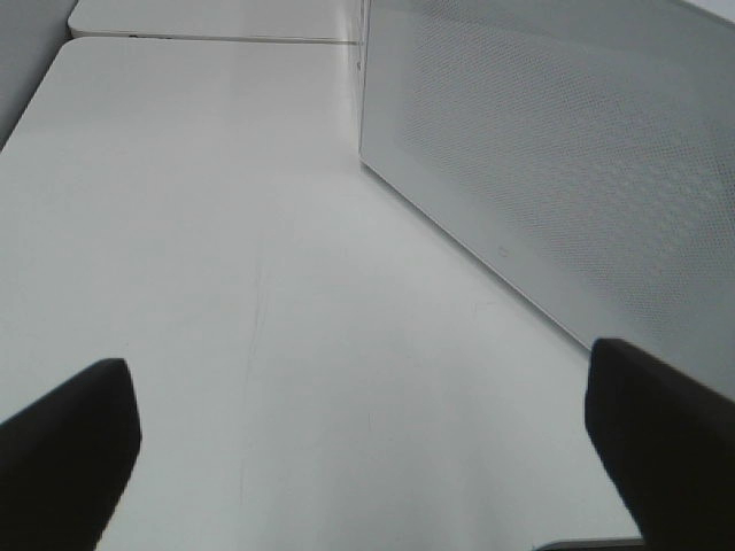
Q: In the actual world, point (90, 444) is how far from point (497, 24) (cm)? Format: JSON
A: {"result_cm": 32.8}
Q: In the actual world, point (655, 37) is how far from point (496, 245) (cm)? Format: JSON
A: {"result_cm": 19.4}
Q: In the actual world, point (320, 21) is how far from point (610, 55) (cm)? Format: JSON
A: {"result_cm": 50.2}
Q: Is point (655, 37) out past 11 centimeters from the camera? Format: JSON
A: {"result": true}
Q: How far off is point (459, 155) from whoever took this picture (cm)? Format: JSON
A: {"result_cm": 42.8}
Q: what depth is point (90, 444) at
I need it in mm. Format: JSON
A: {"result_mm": 102}
